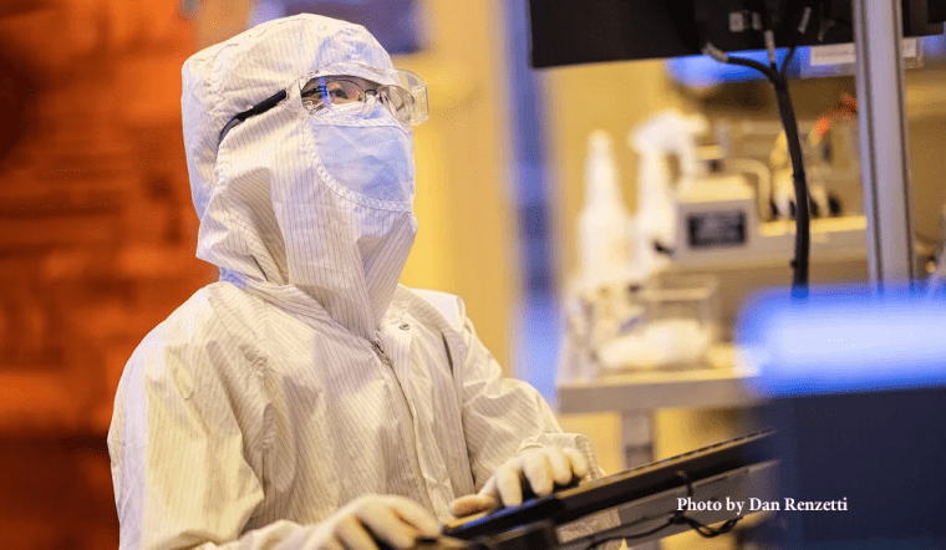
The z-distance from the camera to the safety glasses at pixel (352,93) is 1.68 m.
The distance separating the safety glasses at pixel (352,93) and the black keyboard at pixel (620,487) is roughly 0.64 m.
